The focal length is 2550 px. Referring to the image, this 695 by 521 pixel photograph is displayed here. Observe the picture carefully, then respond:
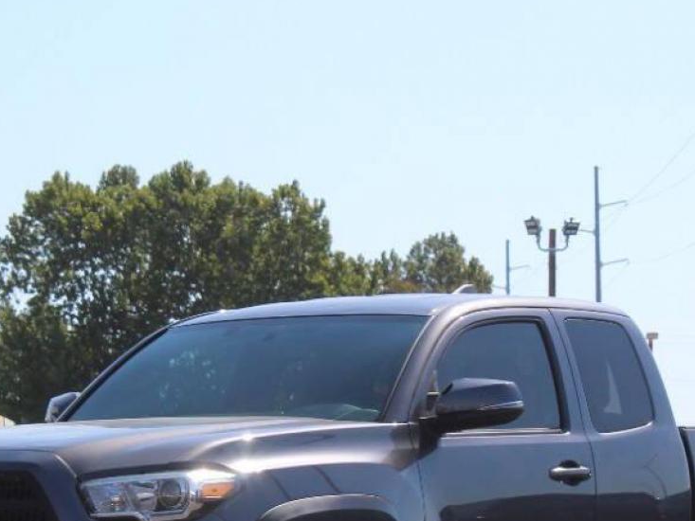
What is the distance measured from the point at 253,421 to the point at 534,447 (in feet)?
4.53

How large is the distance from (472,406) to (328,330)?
105 cm

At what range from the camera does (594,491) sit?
10671mm

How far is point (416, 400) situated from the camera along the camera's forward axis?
1002 centimetres

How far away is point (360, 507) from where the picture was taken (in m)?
9.39

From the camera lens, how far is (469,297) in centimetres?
1088

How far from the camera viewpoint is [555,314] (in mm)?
11144

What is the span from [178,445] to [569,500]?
2.13 m

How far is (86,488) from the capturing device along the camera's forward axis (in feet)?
29.1

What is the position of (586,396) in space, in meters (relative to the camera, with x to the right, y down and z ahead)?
(1.03, 0.59, 11.02)

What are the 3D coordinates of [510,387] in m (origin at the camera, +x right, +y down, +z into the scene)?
(0.63, 0.49, 9.83)

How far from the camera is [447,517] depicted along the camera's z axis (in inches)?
388

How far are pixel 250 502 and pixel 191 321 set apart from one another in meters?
2.29

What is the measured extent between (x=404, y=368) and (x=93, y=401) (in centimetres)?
149

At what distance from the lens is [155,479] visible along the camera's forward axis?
8.90 m

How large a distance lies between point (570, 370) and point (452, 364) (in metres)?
0.75

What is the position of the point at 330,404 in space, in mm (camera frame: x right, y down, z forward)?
(-67, 570, 10050)

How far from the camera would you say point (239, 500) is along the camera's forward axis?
9.00m
